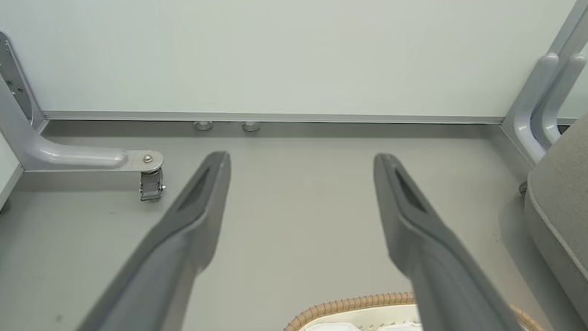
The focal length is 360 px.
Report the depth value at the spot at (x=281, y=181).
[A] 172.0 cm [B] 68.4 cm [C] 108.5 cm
B
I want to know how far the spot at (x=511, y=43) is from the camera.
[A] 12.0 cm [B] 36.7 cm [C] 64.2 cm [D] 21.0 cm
C
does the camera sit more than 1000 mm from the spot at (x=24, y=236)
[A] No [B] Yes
A
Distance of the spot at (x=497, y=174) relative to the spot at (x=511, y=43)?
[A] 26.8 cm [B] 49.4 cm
A
